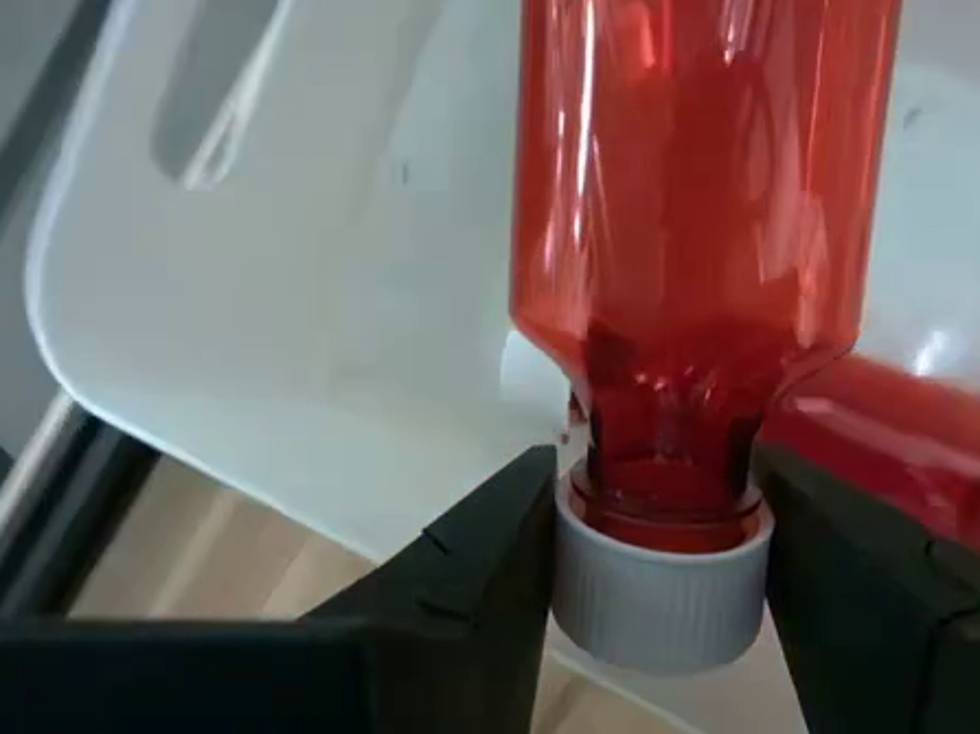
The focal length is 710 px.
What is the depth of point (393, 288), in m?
0.19
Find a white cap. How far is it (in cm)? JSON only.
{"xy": [658, 610], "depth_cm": 8.3}
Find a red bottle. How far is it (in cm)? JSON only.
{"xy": [707, 55], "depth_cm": 7.5}
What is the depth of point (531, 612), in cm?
8.1
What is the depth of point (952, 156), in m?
0.17
